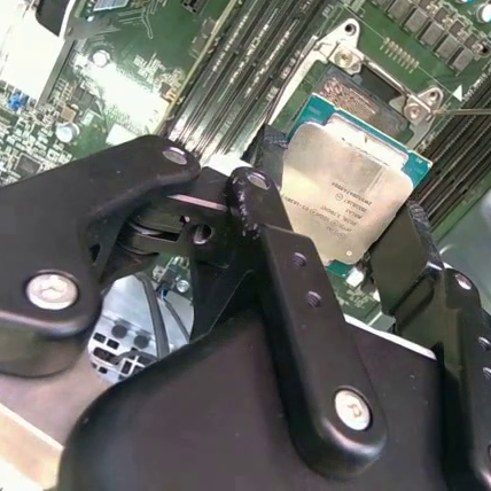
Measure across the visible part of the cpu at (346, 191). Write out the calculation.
Physical size ≈ 4.3 cm
Edge pixels: (283, 152), (391, 219)
Size in the image = sqrt((391 - 283)^2 + (219 - 152)^2) = 127 px
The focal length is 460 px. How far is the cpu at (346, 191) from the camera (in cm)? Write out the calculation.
Depth = focal length * physical size / size in the image = 460 * 4.3 / 127 = 15.6 cm
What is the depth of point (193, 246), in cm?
10.7
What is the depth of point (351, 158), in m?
0.142
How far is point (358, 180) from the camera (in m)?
0.146
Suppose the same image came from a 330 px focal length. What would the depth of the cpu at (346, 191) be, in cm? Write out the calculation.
Depth = focal length * physical size / size in the image = 330 * 4.3 / 127 = 11.2 cm
